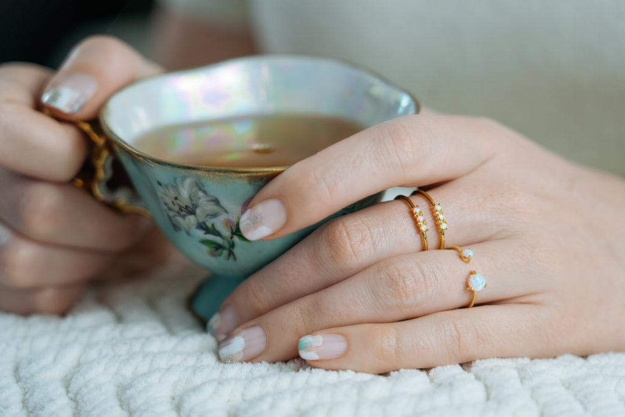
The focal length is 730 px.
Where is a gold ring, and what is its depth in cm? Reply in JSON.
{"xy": [436, 216], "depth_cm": 20.9}
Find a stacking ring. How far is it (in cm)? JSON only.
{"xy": [473, 275], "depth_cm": 20.4}
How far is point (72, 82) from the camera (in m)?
0.238
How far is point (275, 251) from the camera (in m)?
0.213
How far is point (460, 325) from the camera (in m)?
0.202
